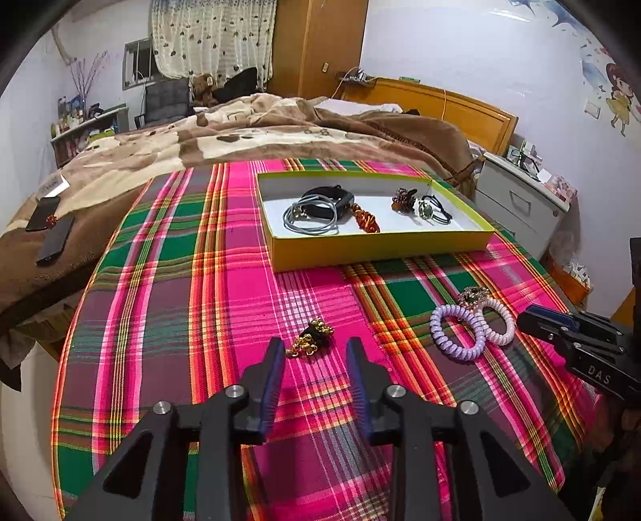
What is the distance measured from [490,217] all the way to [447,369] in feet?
1.222

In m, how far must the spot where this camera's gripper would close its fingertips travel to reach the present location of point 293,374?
0.029

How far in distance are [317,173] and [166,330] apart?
26.0 centimetres

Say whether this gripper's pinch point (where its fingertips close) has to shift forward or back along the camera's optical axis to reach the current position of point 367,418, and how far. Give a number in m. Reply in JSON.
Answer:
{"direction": "back", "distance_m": 0.060}

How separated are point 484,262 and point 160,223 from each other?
0.400m

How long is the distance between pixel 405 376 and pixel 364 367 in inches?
2.80

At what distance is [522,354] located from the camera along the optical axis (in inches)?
6.38

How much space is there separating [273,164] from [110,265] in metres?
0.315

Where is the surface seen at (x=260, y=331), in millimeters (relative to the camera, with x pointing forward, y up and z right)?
(161, -35, -39)

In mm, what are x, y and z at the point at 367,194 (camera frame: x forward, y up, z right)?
(336, 124, 71)

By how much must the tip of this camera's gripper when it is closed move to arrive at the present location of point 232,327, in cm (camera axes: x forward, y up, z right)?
(2.9, 0.2, -5.8)

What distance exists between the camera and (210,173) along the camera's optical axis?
35.6cm

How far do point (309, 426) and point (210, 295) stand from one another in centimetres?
11.8

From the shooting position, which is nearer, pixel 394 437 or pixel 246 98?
pixel 394 437

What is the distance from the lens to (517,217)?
2.263ft

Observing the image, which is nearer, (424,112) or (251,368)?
(251,368)

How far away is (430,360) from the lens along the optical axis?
0.515 feet

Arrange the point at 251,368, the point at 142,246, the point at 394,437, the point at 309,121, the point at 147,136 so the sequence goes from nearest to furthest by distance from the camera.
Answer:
the point at 394,437
the point at 251,368
the point at 142,246
the point at 147,136
the point at 309,121

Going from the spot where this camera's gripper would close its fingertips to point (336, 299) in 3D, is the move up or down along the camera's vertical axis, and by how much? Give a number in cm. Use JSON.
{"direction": "up", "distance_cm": 2.0}

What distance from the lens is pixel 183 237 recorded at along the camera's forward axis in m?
0.225

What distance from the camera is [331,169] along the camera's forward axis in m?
0.403

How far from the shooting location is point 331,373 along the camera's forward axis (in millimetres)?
146

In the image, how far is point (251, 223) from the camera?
0.254 metres

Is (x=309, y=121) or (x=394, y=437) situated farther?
(x=309, y=121)

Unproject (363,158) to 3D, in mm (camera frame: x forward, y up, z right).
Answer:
(666, 363, 137)

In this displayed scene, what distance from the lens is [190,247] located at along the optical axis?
0.214 metres

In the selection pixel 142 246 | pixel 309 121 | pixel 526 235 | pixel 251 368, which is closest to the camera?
pixel 251 368
